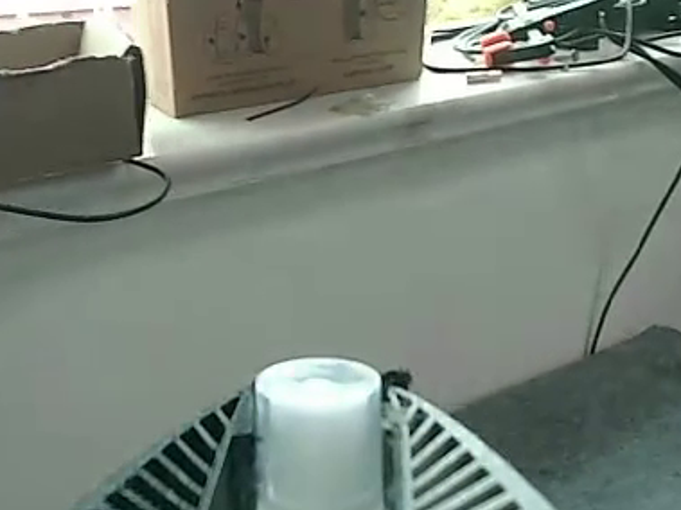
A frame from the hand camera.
The image puts the spot at column 559, row 413 at a depth of 66 centimetres.
The distance between the camera and the spot at column 311, row 281 comes out to 55 centimetres.
From the viewpoint of this photo, the spot at column 203, row 372 is 52 centimetres away.
distance from the spot at column 203, row 372 to the spot at column 311, row 281 is roughly 9 centimetres
Taking depth into account, the spot at column 636, row 52 and the spot at column 58, row 173 are 45 centimetres apart.
In the real scene, the spot at column 326, row 451 and the spot at column 559, row 413 are separated by 57 centimetres, point to point.
